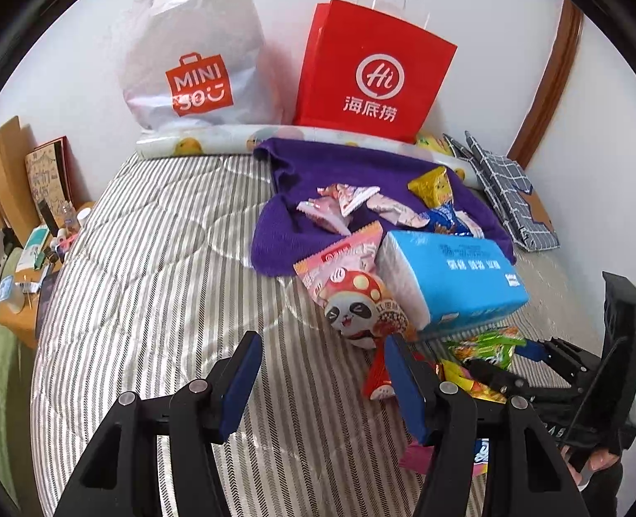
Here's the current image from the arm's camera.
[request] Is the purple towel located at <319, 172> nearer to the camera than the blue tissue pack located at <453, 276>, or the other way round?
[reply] the blue tissue pack
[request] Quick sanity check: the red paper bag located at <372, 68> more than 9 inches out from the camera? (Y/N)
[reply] Y
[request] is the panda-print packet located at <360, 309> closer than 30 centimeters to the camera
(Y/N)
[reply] Y
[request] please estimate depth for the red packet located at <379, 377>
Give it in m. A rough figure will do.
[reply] 0.16 meters
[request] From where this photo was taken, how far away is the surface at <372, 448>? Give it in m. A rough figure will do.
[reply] 0.14 meters
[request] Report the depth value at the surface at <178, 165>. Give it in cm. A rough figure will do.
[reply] 31 centimeters
